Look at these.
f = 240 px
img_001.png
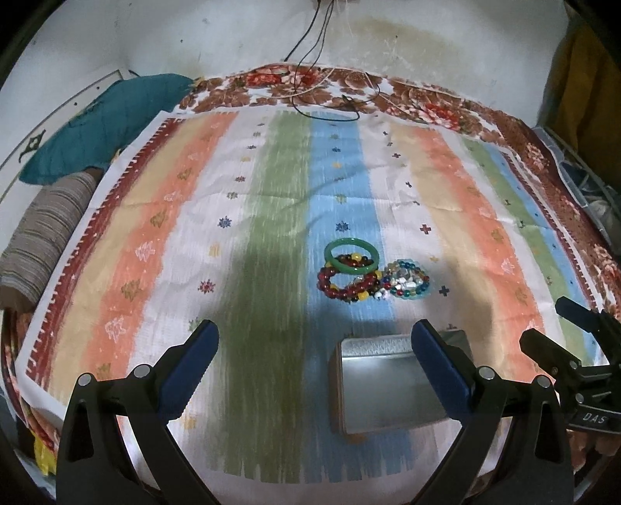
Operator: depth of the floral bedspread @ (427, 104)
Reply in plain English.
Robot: The camera is 0.695 meters from the floral bedspread @ (427, 104).
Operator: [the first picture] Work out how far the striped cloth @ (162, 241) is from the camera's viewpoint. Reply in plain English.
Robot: Looks like 0.324 meters.
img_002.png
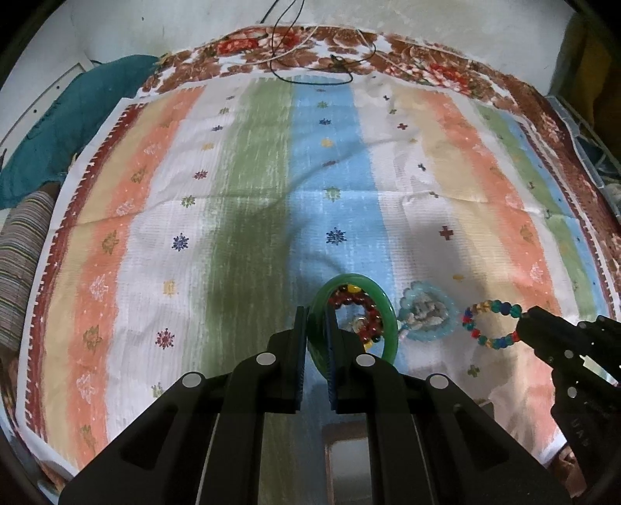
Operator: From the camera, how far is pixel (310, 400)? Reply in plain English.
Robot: I'd say 0.189 meters.
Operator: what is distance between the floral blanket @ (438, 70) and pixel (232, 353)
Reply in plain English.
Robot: Close to 0.882 meters.
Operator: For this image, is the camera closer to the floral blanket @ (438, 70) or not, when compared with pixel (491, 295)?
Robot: nope
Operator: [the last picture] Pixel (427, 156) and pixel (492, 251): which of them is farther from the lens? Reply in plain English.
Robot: It would be pixel (427, 156).
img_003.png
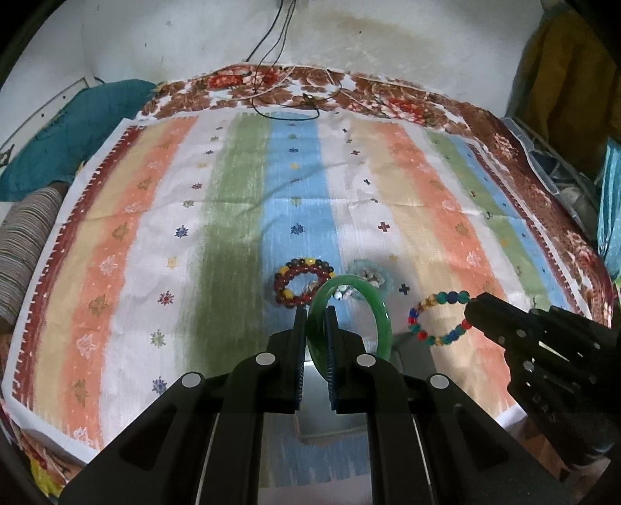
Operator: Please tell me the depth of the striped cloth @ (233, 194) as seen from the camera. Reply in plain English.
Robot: Approximately 0.392 meters.
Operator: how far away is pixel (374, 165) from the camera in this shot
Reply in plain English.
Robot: Somewhere near 0.492 meters.
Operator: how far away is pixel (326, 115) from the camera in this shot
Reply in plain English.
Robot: 0.616 meters, roughly.
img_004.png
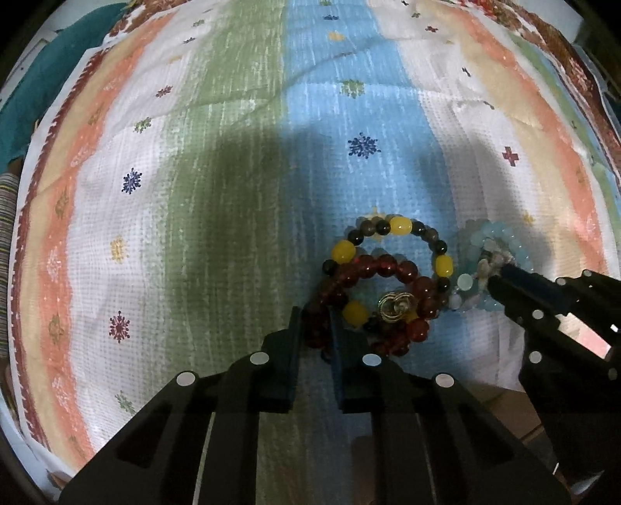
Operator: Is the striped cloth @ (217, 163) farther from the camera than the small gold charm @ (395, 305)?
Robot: yep
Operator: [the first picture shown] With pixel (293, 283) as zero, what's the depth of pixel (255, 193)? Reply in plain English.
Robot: About 0.096 meters further away.
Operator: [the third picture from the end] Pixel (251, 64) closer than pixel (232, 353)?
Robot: nope
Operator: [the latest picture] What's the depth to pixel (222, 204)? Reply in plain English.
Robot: 0.143 meters from the camera.
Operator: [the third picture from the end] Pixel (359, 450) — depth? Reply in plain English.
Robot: Roughly 0.119 meters from the viewpoint.
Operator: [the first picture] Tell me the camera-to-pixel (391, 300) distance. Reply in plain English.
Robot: 0.299 meters or so.
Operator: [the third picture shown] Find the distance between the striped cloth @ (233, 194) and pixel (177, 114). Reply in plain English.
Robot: ~0.475 meters
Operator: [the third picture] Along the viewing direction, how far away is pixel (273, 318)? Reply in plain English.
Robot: It's roughly 0.279 meters from the lens.
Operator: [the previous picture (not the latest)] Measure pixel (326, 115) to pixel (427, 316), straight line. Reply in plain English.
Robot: approx 0.600 meters
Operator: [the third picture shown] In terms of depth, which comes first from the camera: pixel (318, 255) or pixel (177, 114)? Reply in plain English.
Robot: Pixel (318, 255), I think.
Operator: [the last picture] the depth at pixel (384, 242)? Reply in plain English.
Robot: I'd say 0.140 meters.
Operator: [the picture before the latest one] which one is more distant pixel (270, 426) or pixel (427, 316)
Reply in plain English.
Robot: Pixel (427, 316) is the more distant one.
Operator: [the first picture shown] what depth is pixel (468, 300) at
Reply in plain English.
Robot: It's about 0.299 meters away.
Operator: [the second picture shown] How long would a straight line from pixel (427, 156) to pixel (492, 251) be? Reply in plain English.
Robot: It's about 0.182 meters.
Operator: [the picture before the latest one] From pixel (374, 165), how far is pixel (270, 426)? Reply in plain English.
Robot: Estimated: 0.511 meters.
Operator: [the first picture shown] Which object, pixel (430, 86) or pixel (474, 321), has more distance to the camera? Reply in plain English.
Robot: I think pixel (430, 86).
